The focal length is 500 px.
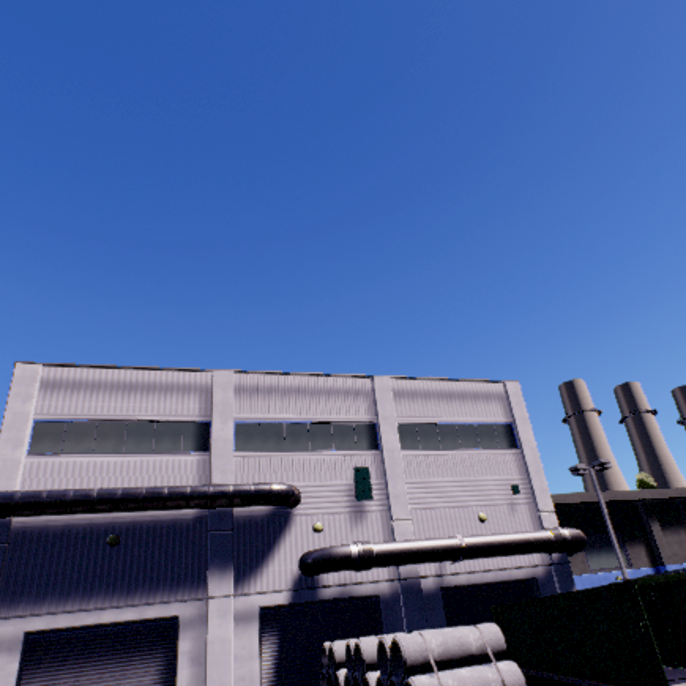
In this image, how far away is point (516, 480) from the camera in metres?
25.4

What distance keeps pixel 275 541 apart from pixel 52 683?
28.8 feet

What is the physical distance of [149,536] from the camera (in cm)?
1987

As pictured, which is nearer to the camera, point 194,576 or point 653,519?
point 194,576

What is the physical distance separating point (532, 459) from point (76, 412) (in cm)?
2209

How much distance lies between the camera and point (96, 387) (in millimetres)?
22641

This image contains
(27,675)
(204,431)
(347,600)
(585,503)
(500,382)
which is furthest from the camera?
(585,503)

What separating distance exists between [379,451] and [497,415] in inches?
295

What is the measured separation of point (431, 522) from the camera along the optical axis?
75.6ft

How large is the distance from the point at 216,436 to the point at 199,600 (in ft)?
22.1

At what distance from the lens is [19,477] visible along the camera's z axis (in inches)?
780

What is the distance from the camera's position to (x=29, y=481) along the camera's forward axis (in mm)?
19949

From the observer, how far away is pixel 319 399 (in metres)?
25.0

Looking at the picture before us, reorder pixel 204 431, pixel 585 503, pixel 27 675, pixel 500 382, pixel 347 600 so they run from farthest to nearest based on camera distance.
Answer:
pixel 585 503 → pixel 500 382 → pixel 204 431 → pixel 347 600 → pixel 27 675

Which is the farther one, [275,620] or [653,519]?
[653,519]

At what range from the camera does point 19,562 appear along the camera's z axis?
18.4m

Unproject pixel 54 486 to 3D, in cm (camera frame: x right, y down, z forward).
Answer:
(-1132, 591, 2007)

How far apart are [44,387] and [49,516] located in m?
5.60

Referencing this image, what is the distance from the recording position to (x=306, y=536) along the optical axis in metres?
21.3

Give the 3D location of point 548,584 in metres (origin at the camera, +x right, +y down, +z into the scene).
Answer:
(9.85, 11.80, 22.80)

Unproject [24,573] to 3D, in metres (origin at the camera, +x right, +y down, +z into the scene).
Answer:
(-11.51, 8.58, 18.28)

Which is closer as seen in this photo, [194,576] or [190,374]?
[194,576]

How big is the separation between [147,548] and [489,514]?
15558mm
